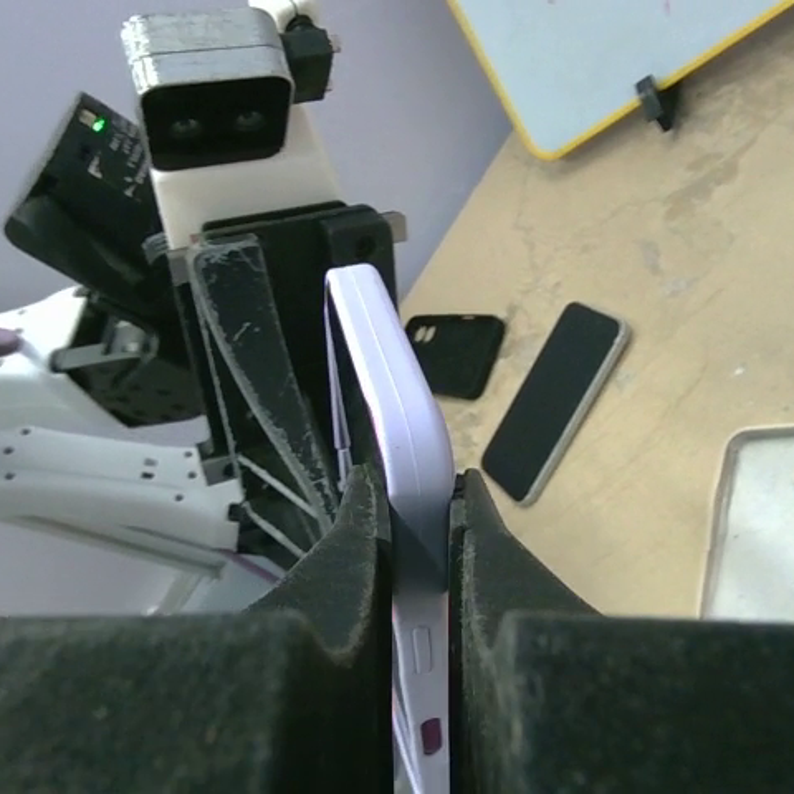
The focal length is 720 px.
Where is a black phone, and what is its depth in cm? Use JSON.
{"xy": [586, 343], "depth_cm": 50.6}
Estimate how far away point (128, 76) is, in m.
0.615
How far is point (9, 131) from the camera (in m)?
0.607
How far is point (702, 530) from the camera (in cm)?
39.3
